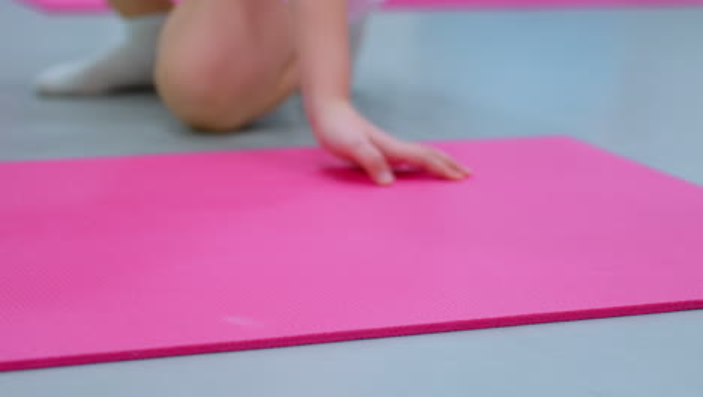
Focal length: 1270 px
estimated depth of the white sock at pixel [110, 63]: 117 cm
